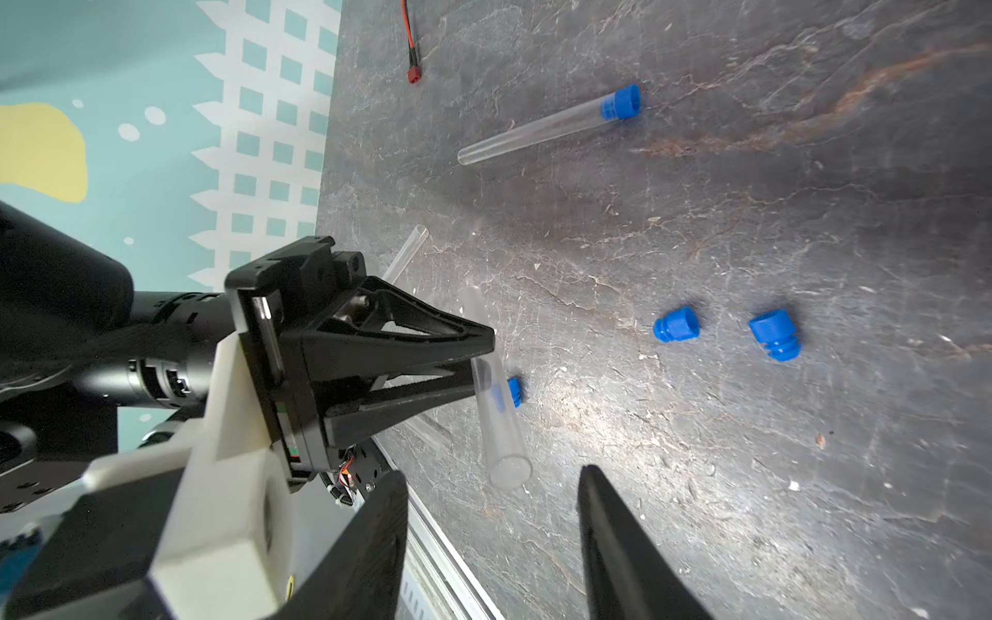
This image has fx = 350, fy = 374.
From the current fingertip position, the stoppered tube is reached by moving 0.035 m to the right, 0.077 m up and 0.232 m forward.
